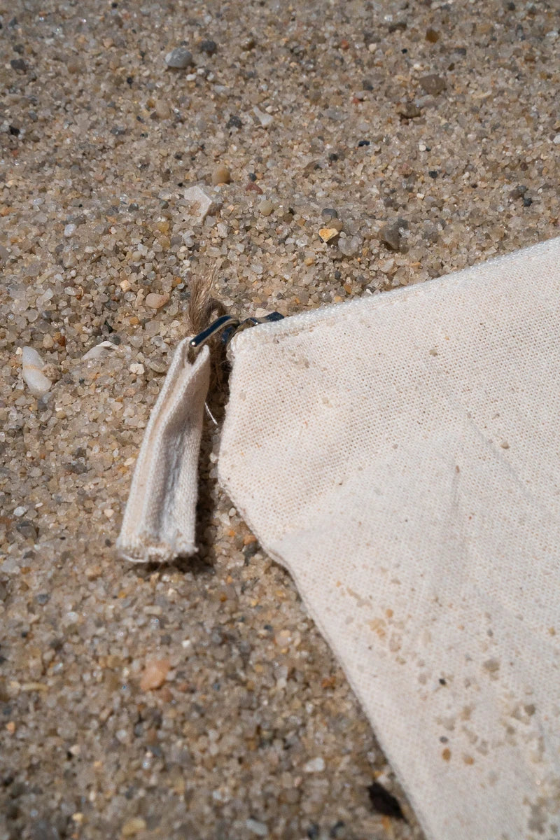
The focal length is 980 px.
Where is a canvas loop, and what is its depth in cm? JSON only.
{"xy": [173, 453], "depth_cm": 15.7}
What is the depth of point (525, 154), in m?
0.203
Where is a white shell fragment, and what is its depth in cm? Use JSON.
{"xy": [34, 372], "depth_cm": 17.8}
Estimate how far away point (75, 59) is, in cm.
21.8
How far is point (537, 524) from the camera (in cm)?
14.9
